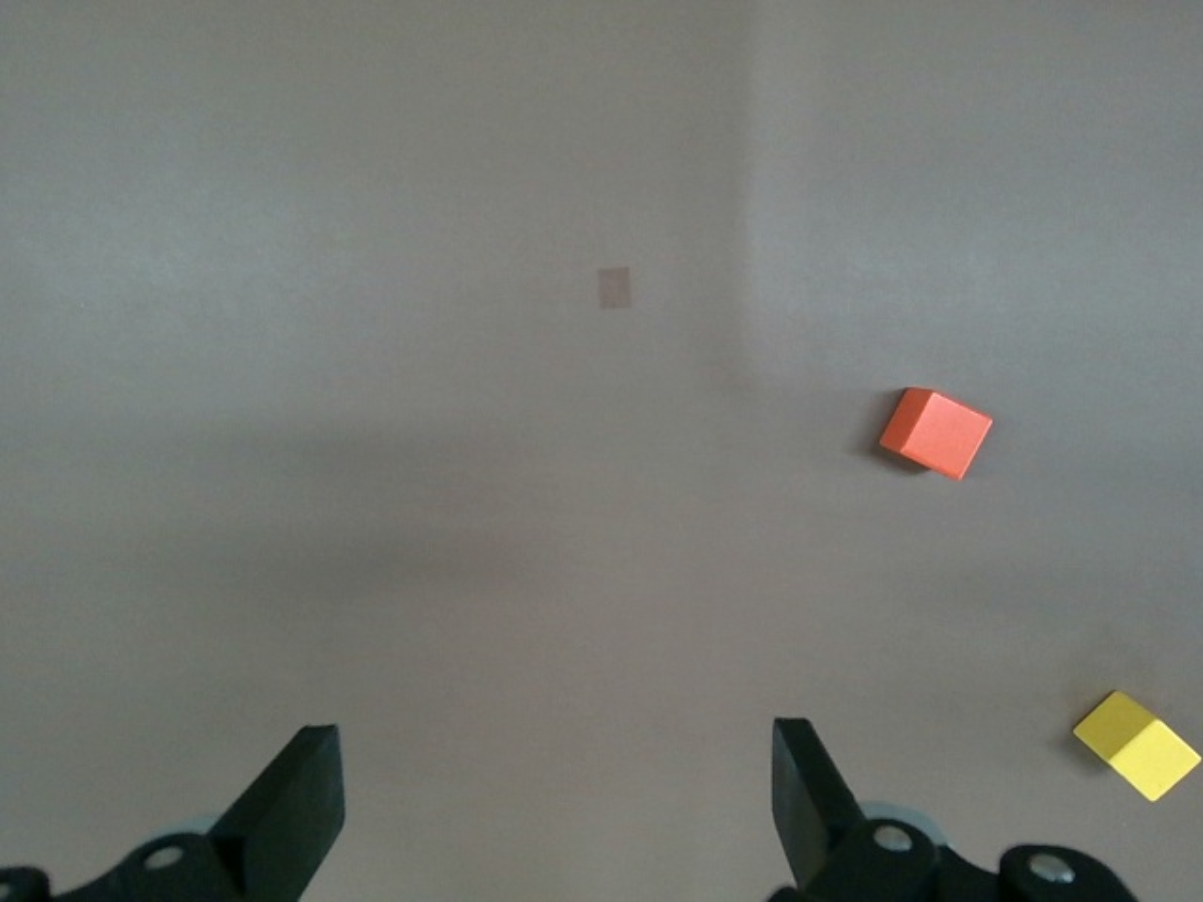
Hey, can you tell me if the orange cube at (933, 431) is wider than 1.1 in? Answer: Yes.
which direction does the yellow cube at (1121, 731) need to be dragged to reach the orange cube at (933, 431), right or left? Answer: Left.
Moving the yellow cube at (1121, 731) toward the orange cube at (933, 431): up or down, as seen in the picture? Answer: Up.
